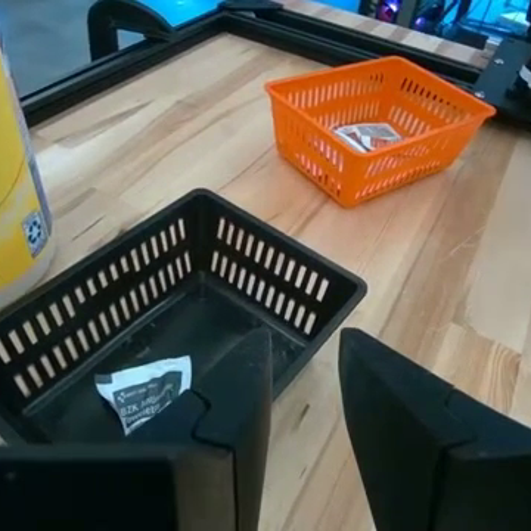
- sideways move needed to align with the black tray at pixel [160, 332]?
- 70 mm left.
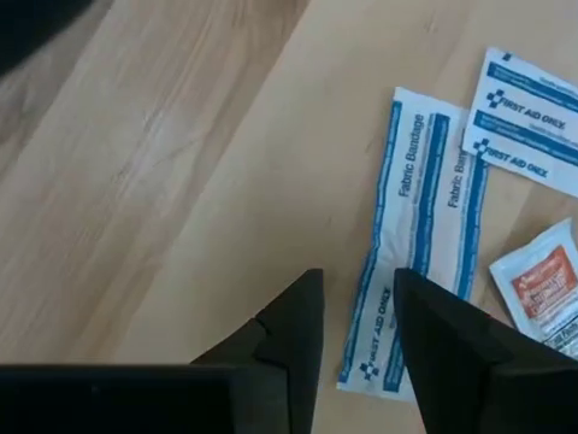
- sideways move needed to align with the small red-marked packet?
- 62 mm right.
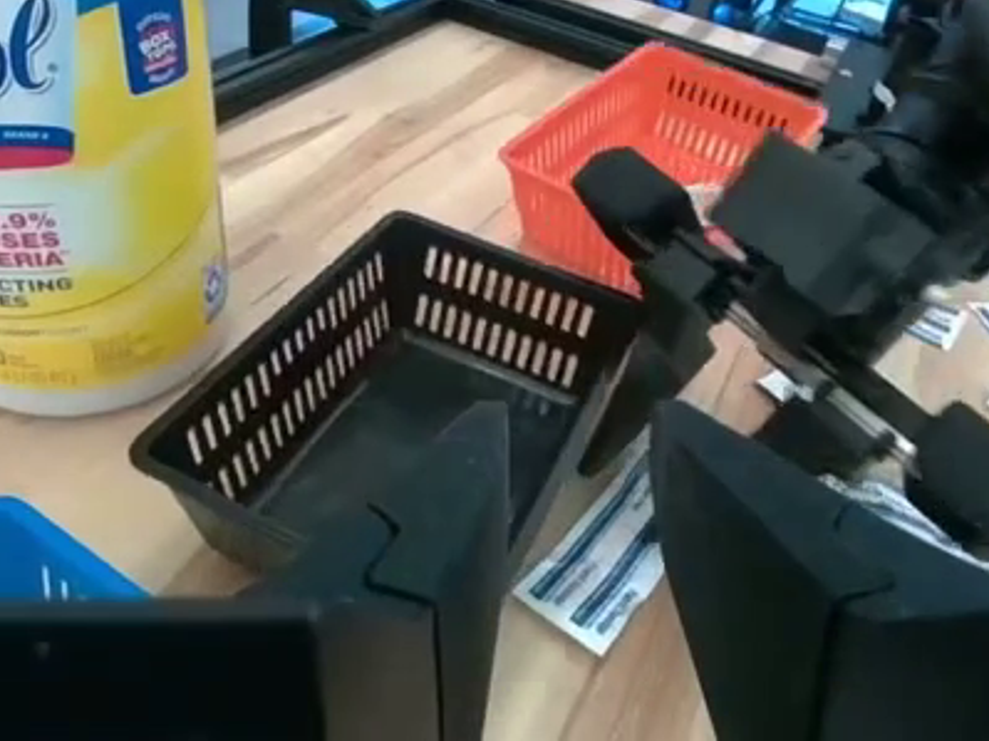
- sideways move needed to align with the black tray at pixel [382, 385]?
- 65 mm left.
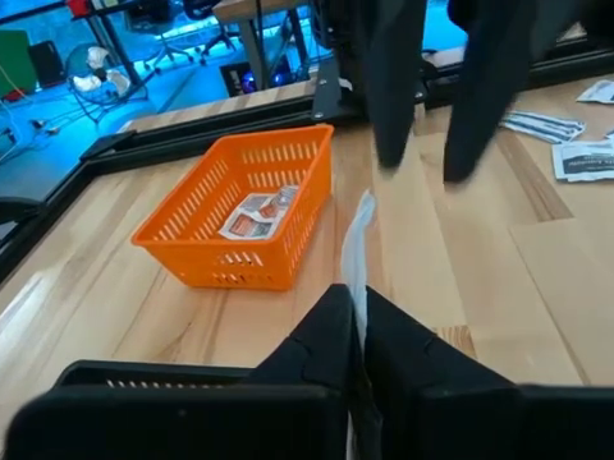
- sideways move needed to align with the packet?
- 58 mm left.
